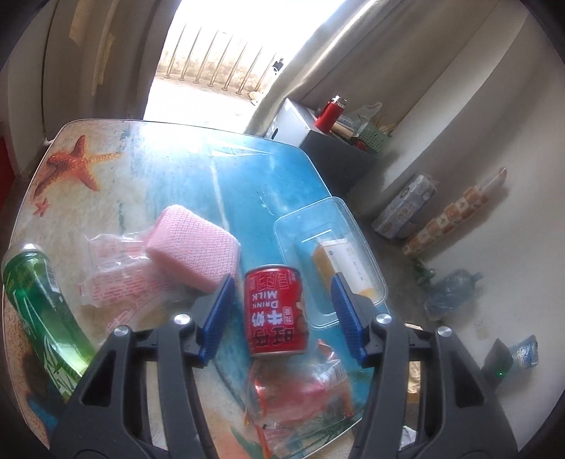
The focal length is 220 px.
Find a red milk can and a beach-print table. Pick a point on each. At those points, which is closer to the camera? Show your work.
Red milk can: at (277, 314), depth: about 18.5 cm
Beach-print table: at (141, 169), depth: about 27.0 cm
Compare the depths: 18.5 < 27.0
Answer: red milk can
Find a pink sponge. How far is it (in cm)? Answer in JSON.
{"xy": [194, 247], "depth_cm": 20.5}
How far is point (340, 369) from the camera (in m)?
0.205
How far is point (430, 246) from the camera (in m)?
1.482
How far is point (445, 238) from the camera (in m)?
1.377
